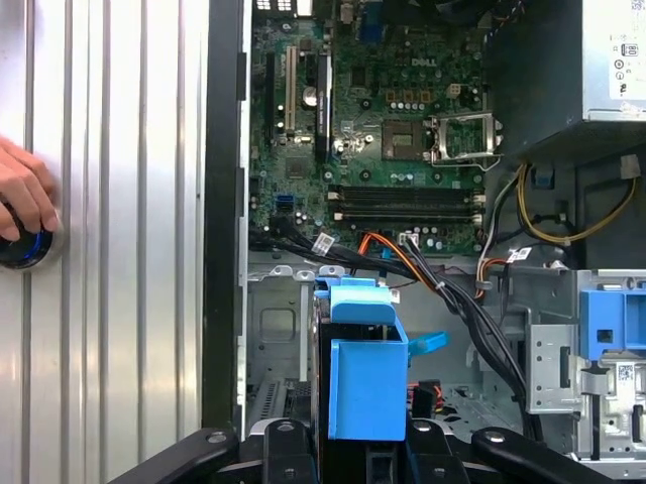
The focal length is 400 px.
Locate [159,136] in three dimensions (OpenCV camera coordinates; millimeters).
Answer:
(-172, -118, 426)

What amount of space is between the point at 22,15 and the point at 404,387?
21.62 inches

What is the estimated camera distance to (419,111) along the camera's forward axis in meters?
0.417

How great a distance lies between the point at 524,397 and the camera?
29.4 cm

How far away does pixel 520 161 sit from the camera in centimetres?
40.2

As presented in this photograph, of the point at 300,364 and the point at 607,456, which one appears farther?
the point at 300,364

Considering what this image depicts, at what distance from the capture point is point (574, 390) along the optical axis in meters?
0.270

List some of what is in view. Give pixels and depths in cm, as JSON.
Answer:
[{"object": "cage floor", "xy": [278, 322], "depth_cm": 42.2}]

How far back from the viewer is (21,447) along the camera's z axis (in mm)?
411

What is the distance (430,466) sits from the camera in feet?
0.299

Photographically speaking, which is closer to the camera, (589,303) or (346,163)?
(589,303)

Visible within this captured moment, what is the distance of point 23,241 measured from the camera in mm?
379

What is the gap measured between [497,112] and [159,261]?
0.382 meters

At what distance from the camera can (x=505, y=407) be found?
1.225 feet

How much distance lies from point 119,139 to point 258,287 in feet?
0.713

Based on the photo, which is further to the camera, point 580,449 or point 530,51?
point 530,51

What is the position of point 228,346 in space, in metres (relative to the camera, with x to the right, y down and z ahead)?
(-0.057, 0.062, 0.250)

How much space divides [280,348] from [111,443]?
0.666ft
